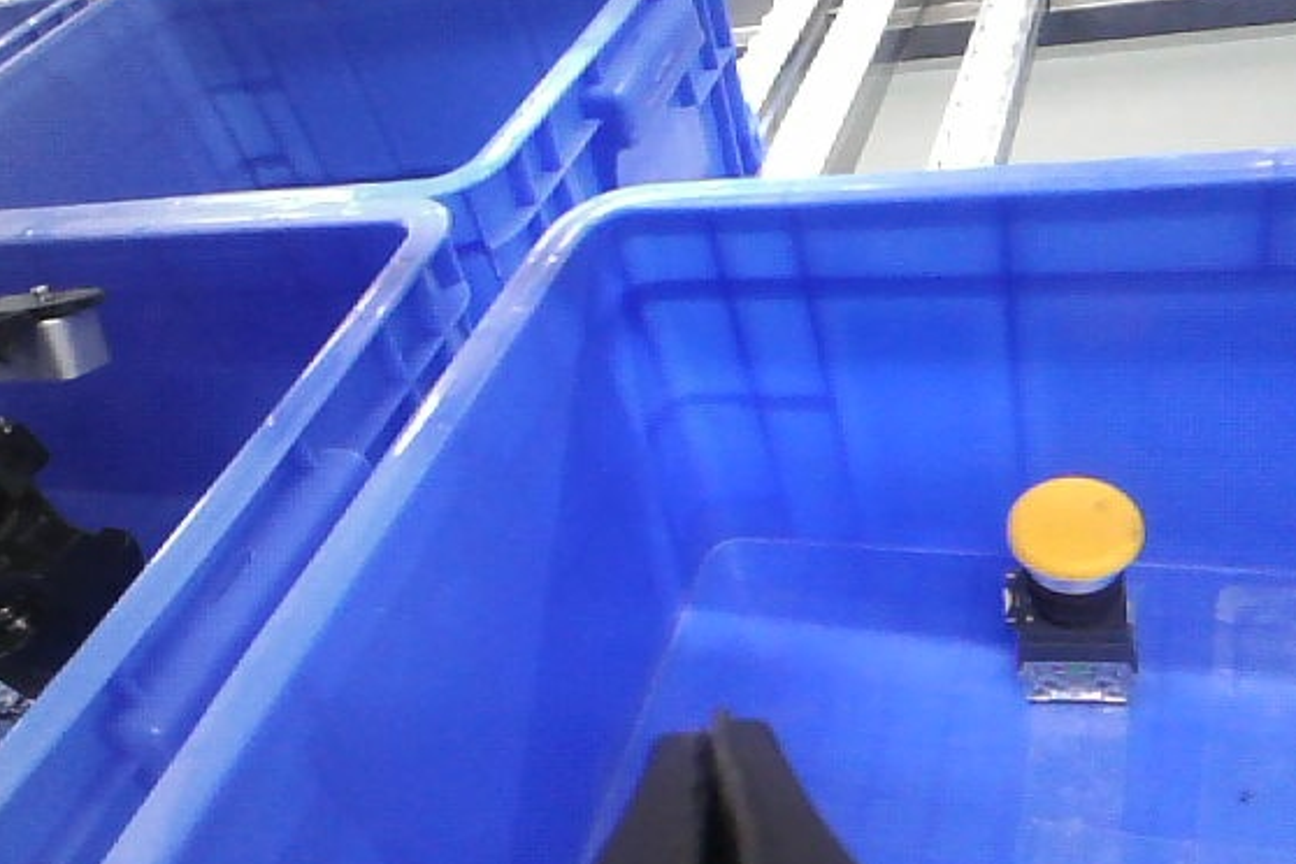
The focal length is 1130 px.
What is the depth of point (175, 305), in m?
0.46
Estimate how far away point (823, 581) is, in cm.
43.2
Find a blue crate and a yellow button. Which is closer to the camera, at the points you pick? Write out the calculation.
Blue crate: at (277, 335), depth ≈ 45.2 cm
Yellow button: at (1074, 528), depth ≈ 32.7 cm
Compare the depths: 32.7 < 45.2
Answer: yellow button
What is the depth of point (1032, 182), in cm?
31.4
